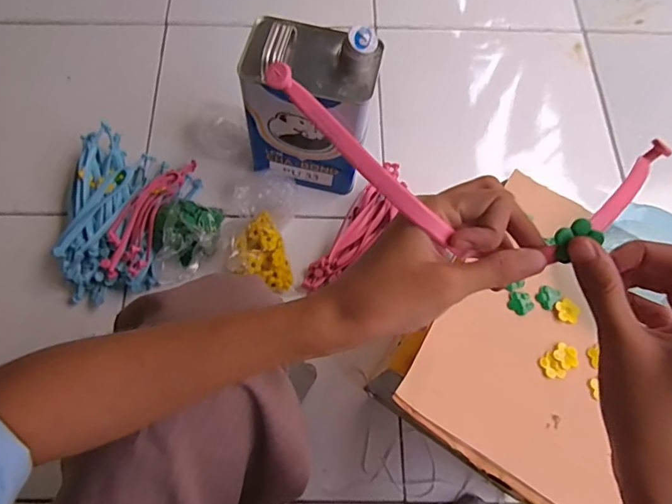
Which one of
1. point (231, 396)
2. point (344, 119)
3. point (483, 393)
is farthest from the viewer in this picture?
point (344, 119)

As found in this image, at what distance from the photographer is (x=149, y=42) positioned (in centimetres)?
83.1

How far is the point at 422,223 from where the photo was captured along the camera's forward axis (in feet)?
0.81

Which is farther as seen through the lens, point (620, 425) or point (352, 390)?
point (352, 390)

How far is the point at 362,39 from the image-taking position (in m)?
0.57

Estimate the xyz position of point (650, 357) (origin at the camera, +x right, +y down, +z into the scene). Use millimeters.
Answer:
(131, 44, 214)

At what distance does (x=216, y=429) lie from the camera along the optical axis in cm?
30.6

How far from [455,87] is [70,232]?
699 mm

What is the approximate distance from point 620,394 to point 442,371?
0.807 ft

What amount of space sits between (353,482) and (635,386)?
504 mm

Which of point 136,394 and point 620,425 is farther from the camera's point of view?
point 136,394

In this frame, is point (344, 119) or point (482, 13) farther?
point (482, 13)

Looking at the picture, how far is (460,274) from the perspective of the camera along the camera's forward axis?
0.786ft

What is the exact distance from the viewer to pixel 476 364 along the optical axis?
0.47m

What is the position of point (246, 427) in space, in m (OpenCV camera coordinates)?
(-0.060, 0.116, 0.326)

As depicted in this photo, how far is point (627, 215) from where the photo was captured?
18.94 inches

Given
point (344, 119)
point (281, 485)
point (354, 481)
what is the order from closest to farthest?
1. point (281, 485)
2. point (344, 119)
3. point (354, 481)

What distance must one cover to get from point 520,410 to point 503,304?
9.7 cm

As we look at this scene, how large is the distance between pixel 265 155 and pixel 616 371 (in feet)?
1.91

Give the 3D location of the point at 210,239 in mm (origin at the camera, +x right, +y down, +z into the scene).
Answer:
(-172, -17, 656)

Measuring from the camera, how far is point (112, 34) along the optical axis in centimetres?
81.4

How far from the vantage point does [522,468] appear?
1.417 ft

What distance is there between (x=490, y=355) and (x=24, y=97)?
0.82m
